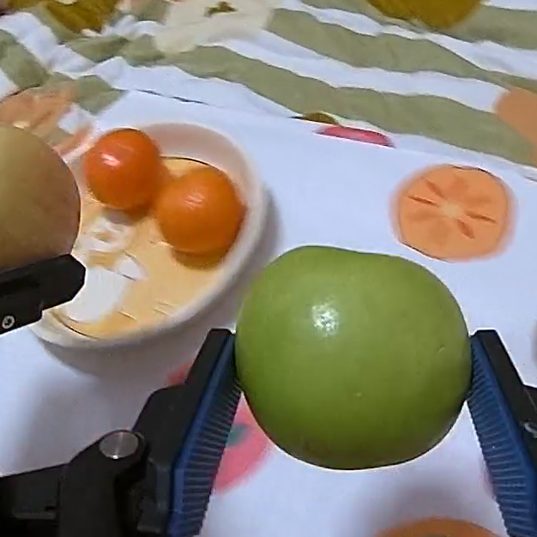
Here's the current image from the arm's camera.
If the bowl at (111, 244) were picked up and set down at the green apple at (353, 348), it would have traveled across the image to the right.
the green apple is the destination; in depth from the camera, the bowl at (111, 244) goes closer
